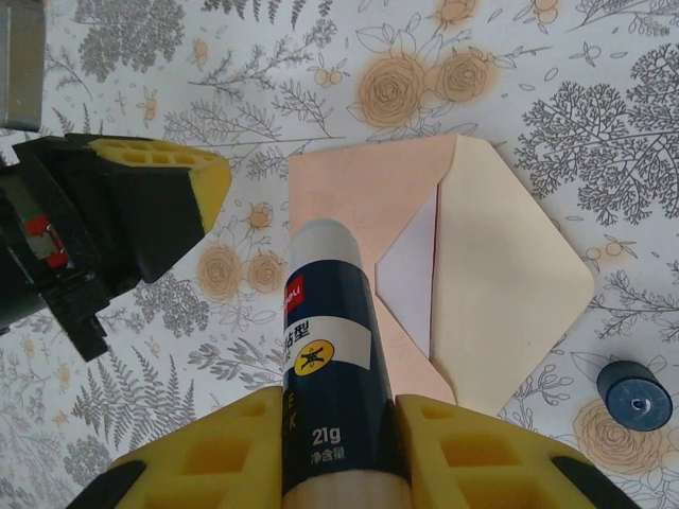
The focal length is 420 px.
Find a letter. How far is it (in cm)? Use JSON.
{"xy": [408, 270], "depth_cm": 24.2}
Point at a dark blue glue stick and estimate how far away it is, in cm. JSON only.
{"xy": [327, 339], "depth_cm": 9.2}
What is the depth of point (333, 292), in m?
0.104
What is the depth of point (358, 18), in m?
0.251
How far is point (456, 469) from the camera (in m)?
0.062
